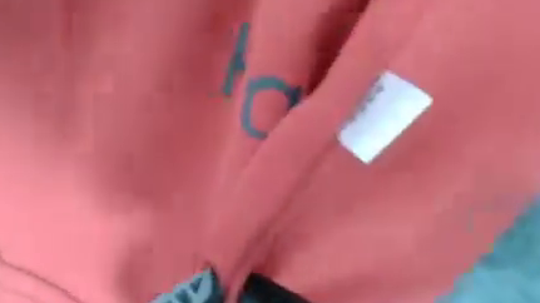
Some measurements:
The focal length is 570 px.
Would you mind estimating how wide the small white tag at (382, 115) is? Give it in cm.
I'd say 1.3 centimetres.
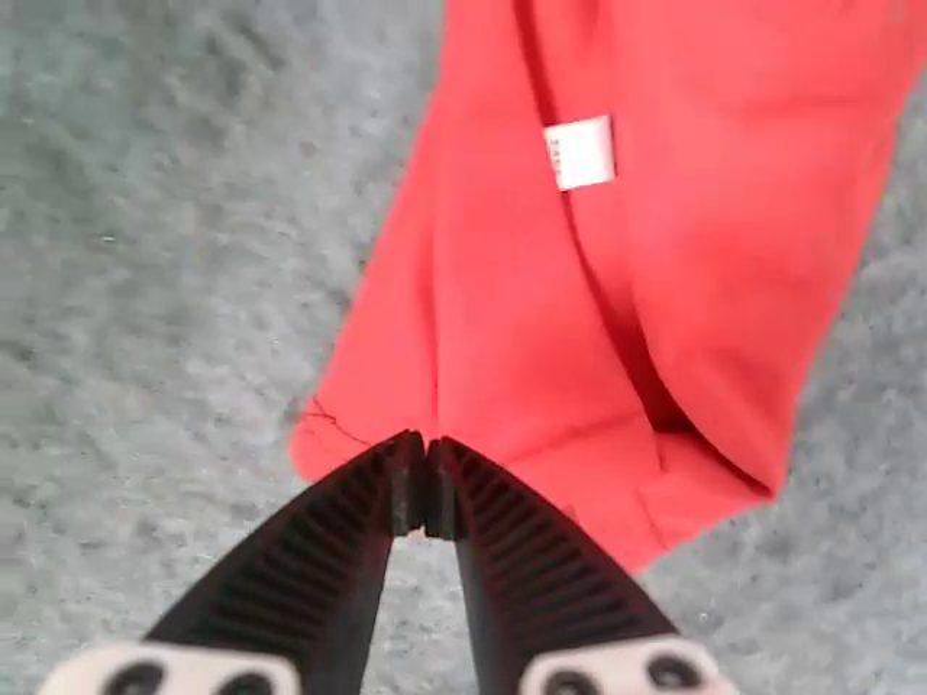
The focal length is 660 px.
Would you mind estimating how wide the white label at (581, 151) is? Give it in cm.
I'd say 1.6 centimetres.
